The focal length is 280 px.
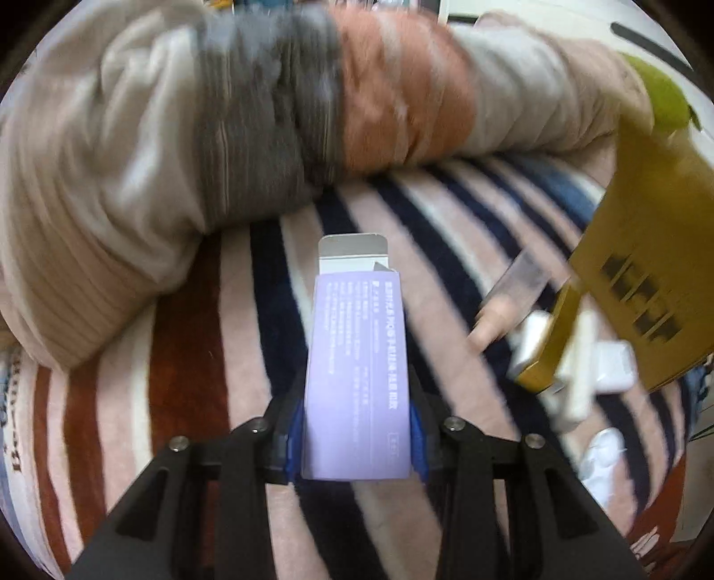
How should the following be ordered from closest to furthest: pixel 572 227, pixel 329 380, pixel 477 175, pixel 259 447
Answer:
pixel 259 447
pixel 329 380
pixel 572 227
pixel 477 175

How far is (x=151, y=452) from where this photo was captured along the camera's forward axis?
135 millimetres

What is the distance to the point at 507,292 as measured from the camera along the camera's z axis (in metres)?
0.172

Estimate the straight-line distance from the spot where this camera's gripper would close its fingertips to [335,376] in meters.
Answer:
0.034

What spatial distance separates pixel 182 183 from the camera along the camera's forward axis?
5.39 inches

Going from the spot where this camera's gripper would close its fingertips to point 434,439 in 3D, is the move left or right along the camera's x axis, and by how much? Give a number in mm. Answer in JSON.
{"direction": "right", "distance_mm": 24}

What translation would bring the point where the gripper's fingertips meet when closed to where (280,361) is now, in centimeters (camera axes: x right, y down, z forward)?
(-5.1, 0.6, 4.7)

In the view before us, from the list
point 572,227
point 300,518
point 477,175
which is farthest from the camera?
point 477,175

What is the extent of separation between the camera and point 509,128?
0.780 feet

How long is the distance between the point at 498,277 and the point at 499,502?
0.169m

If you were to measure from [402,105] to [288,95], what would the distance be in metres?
0.105

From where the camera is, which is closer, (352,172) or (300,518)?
(300,518)

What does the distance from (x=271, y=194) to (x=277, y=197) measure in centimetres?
1.1

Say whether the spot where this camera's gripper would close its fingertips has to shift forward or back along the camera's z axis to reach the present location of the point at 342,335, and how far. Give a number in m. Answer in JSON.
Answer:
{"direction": "back", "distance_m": 0.024}

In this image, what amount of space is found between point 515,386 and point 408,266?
0.123 m

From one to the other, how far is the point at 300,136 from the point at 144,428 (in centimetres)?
27.6

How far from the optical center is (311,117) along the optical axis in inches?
7.80

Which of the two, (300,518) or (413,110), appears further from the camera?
(413,110)

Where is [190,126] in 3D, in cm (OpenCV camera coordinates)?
(-9.9, -10.5, 11.5)

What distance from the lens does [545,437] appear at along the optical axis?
130mm

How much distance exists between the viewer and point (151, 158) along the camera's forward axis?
4.20 inches

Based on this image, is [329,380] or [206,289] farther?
[206,289]

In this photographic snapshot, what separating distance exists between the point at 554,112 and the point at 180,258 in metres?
0.430

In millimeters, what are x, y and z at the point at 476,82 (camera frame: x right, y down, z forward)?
(120, -220, 189)

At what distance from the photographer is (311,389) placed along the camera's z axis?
0.097 m

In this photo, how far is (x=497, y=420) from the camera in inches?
5.63

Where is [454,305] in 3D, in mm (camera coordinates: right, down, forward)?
(71, 3, 192)
